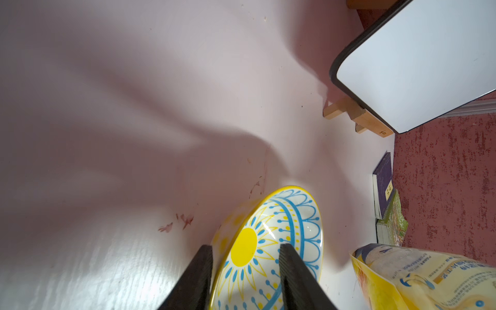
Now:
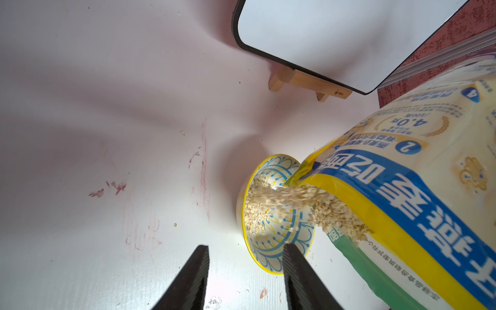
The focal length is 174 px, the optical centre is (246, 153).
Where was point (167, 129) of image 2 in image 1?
[237, 155]
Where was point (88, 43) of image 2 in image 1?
[180, 42]
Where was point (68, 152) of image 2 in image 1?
[144, 177]
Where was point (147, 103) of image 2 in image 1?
[224, 123]
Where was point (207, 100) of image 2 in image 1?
[274, 124]
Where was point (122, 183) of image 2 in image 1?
[190, 216]
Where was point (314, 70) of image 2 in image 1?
[377, 112]
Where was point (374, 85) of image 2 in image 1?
[409, 128]
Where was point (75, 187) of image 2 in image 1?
[146, 221]
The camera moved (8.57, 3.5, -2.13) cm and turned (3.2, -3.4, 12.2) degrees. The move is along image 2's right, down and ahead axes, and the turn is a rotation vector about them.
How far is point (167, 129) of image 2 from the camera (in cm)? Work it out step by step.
Same point in image 1: (237, 155)
Lens distortion: small
Without the rotation = (237, 155) rotated by (-3.2, 3.4, -12.2) degrees = (249, 165)
Parallax in x = 249 - 167 = 82 px
Pixels from centre = 249 - 246 = 3 px
Depth = (focal length · move right - pixels from centre · move ahead) / parallax = (174 · 8.57 - 3 · (-2.13)) / 82 = (1491.18 - (-6.39)) / 82 = 1497.57 / 82 = 18.3 cm
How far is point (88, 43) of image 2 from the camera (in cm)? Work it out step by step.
Same point in image 1: (180, 42)
Lens distortion: small, but non-square pixels can throw off triangulation
Estimated depth ≈ 15.5 cm
